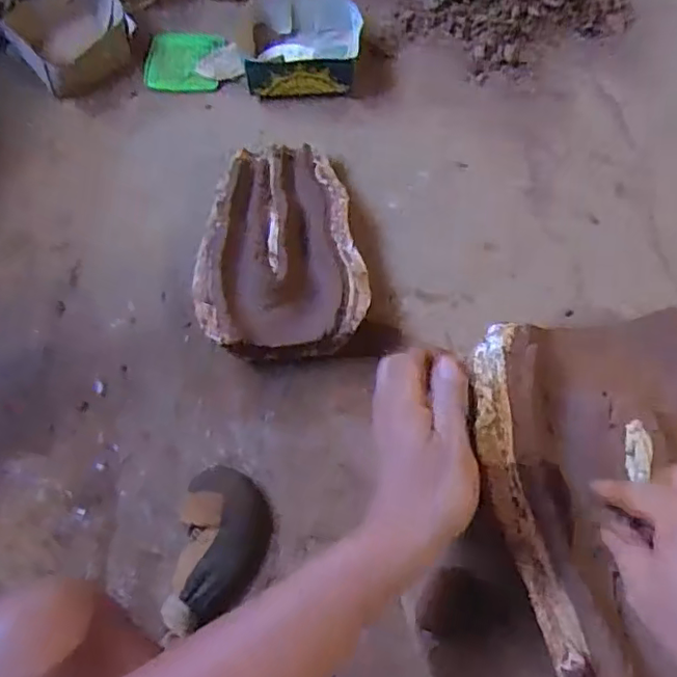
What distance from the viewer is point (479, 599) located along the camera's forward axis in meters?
0.415

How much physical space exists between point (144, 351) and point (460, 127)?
608 mm

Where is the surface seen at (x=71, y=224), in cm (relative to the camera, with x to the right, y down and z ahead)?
(-41.5, -17.6, 92.0)

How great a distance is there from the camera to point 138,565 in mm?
723

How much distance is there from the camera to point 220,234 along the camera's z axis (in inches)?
32.67

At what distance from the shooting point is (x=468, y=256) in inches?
34.39

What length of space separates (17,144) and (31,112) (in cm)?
6.3

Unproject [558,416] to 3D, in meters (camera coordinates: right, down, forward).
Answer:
(0.164, 0.059, 0.444)

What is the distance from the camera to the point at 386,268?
33.69 inches

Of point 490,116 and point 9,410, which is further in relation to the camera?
point 490,116

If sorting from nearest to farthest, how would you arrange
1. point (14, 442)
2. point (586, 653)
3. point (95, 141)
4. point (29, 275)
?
1. point (586, 653)
2. point (14, 442)
3. point (29, 275)
4. point (95, 141)

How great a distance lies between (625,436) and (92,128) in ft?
3.009

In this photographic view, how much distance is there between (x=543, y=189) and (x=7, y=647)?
2.823 feet

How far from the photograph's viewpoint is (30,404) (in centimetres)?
80.4

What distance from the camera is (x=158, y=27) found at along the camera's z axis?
1.037 meters

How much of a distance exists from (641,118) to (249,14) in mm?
692

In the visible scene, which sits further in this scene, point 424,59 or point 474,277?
point 424,59

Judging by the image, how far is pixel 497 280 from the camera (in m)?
0.859

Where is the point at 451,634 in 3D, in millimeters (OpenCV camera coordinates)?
(79, 209, 418)

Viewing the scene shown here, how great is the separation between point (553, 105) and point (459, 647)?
87.0 cm

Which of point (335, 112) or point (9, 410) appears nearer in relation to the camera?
point (9, 410)

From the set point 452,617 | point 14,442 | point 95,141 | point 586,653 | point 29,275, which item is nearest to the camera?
point 586,653

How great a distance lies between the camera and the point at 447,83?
99.7 centimetres
